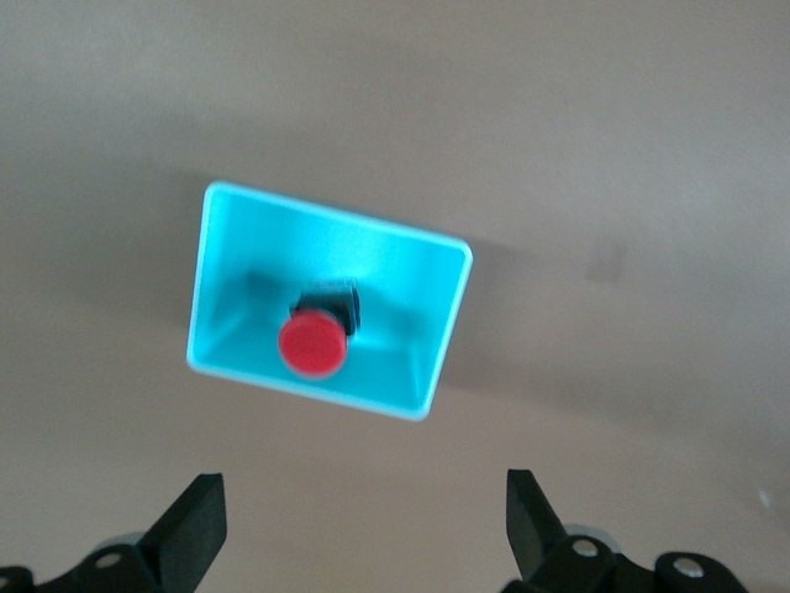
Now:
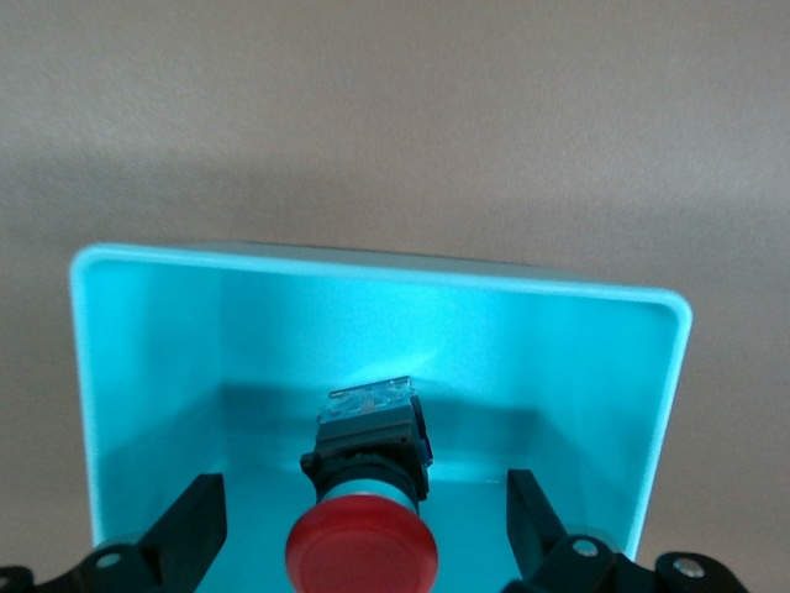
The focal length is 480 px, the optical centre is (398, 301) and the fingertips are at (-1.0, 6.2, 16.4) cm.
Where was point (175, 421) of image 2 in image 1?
[225, 286]
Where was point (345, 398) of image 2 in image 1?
[316, 285]
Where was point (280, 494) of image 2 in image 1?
[273, 335]
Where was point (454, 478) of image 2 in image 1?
[373, 347]
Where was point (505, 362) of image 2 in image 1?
[408, 281]
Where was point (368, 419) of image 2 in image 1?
[328, 293]
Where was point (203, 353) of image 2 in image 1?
[243, 249]
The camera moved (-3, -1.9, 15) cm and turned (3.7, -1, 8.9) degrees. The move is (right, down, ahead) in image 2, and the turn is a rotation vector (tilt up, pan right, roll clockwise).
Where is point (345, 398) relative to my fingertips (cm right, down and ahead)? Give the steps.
In image 1: (316, 285)
Lens distortion: small
With the camera's turn undone = (316, 285) rotated by (-3.7, 1, -8.9) degrees = (325, 328)
Shift in y = 328 - 398 = -70 px
Pixels from centre = 328 - 301 = 27 px
Depth = (focal length * move down - pixels from centre * move ahead) / shift = (480 * (-1.9) - 27 * 15) / (-70) = (-912 - 405) / (-70) = -1317 / (-70) = 18.8 cm
Right of the camera = (x - centre x) * depth / focal length = (345 - 398) * 18.8 / 480 = -2.1 cm
Down from the camera = (y - centre y) * depth / focal length = (398 - 301) * 18.8 / 480 = 3.8 cm
From the fingertips = (right, down, depth) - fingertips = (-2.1, 3.8, 18.8) - (-1.0, 6.2, 16.4) = (-1.1, -2.4, 2.4) cm
If I closed now, would that point be between the fingertips? no
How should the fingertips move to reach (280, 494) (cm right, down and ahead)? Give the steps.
In image 1: (273, 335)
Lens distortion: small
With the camera's turn undone = (273, 335) rotated by (-3.7, 1, -8.9) degrees = (290, 384)
Shift in y = 384 - 494 = -110 px
Pixels from centre = 384 - 301 = 83 px
Depth = (focal length * move down - pixels from centre * move ahead) / shift = (480 * (-1.9) - 83 * 15) / (-110) = (-912 - 1245) / (-110) = -2157 / (-110) = 19.6 cm
Right of the camera = (x - centre x) * depth / focal length = (280 - 398) * 19.6 / 480 = -4.8 cm
Down from the camera = (y - centre y) * depth / focal length = (494 - 301) * 19.6 / 480 = 7.9 cm
From the fingertips = (right, down, depth) - fingertips = (-4.8, 7.9, 19.6) - (-1.0, 6.2, 16.4) = (-3.8, 1.7, 3.2) cm
If I closed now, would that point be between the fingertips? no
